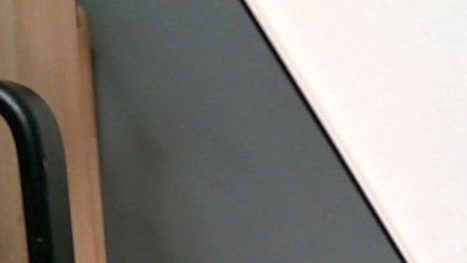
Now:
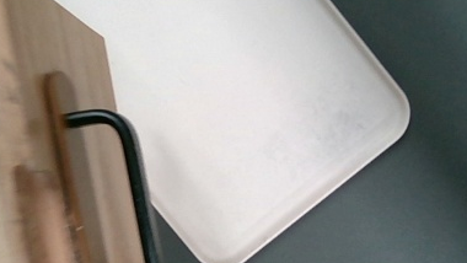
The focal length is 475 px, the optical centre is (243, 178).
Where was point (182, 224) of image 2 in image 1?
[395, 223]
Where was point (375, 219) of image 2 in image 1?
out of view
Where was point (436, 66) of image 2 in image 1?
out of view
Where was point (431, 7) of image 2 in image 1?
out of view
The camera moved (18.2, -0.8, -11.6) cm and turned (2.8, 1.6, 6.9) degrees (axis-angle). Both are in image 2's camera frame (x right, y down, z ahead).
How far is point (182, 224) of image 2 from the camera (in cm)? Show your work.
In image 1: (395, 223)
Lens distortion: small
Without the rotation = (395, 223) rotated by (-2.8, -1.6, -6.9) degrees = (387, 228)
Disparity in x = 387 - 182 = 205 px
Pixels from centre = 387 - 243 = 144 px
Depth = (focal length · move right - pixels from centre · move ahead) / disparity = (475 · 18.2 - 144 · (-11.6)) / 205 = (8645 - (-1670.4)) / 205 = 10315.4 / 205 = 50.3 cm
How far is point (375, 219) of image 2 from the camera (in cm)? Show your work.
In image 1: out of view, so can't triangulate
Depth by eye ≈ 49.4 cm
